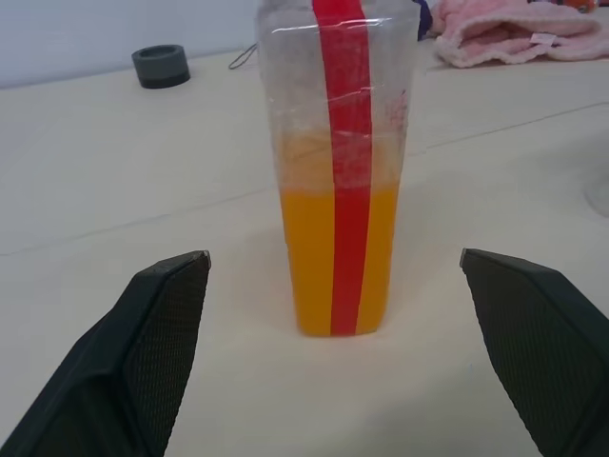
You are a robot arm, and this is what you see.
(1) So how far is the drink at x=337, y=261 from the spot at x=526, y=30?
[A] 47 cm [B] 27 cm
Solution: [A] 47 cm
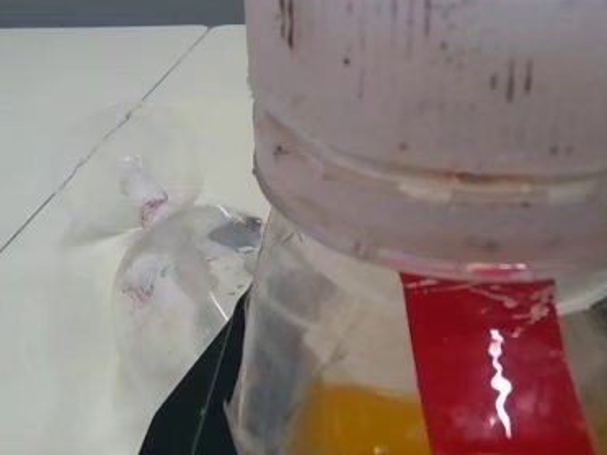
(2) So how far is the spot at x=209, y=354 from the spot at x=95, y=203?
[A] 15 cm [B] 61 cm [C] 31 cm
Solution: [C] 31 cm
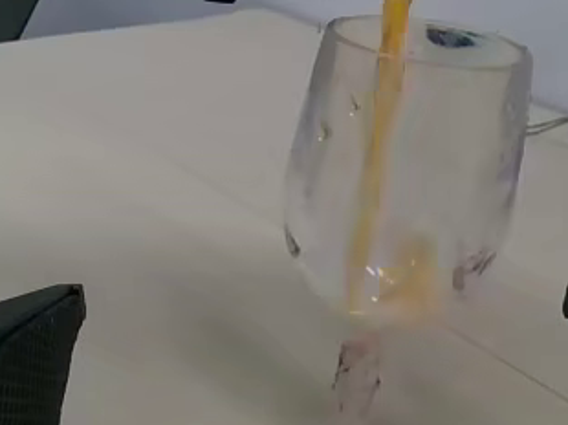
(3) So how far is the spot at x=94, y=187 from the spot at x=261, y=303?
[A] 5 cm [B] 7 cm [C] 16 cm [D] 11 cm
Solution: [C] 16 cm
